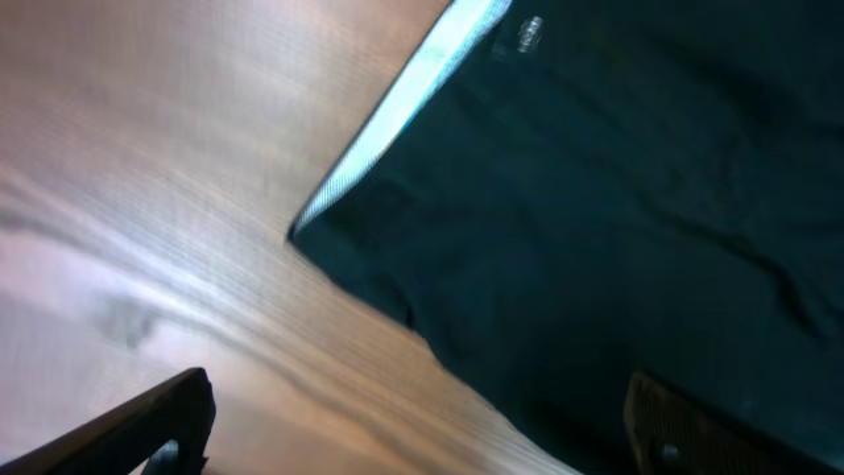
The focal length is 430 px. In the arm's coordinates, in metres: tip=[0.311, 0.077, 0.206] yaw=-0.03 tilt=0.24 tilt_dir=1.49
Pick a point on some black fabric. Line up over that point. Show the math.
Black fabric: at (587, 226)
Spot straight below the gripper: (418, 218)
Error right in the picture ~ 0.123 m
Error up in the picture ~ -0.005 m
Picture right, in the arm's axes = (cos(yaw), sin(yaw)) = (cos(-0.03), sin(-0.03)) = (1.000, -0.030)
Picture up, in the arm's axes = (-sin(yaw), cos(yaw)) = (0.030, 1.000)
Move = error right * picture right + error up * picture up = 0.123 * (1.000, -0.030) + (-0.005) * (0.030, 1.000) = (0.123, -0.009) m
Target = tip + move = (0.311, 0.077) + (0.123, -0.009) = (0.434, 0.068) m
Distance to move = sqrt(0.123**2 + (-0.009)**2) = 0.123 m
Lined up to begin with (within 0.02 m)? 0.123 >= 0.02, so no
